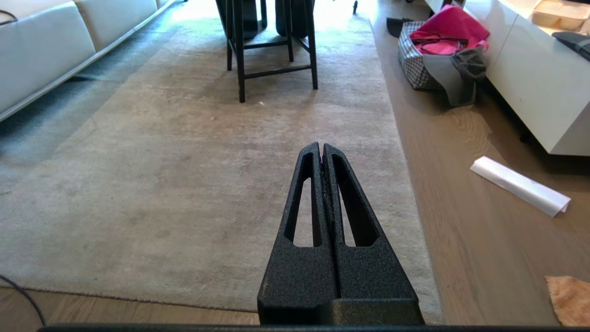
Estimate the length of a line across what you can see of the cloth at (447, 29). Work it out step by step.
Real size: about 36.4 cm
Endpoints: (411, 33), (482, 26)
Apparent size = sqrt((482 - 411)^2 + (33 - 26)^2) = 71 px
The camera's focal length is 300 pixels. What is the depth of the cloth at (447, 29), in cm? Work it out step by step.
Distance = focal length * real size / apparent size = 300 * 36.4 / 71 = 153.8 cm
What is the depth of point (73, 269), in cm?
84.3
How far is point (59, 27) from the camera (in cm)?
131.8
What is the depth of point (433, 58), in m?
1.412
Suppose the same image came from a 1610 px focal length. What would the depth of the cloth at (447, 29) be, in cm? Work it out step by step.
Distance = focal length * real size / apparent size = 1610 * 36.4 / 71 = 825.4 cm
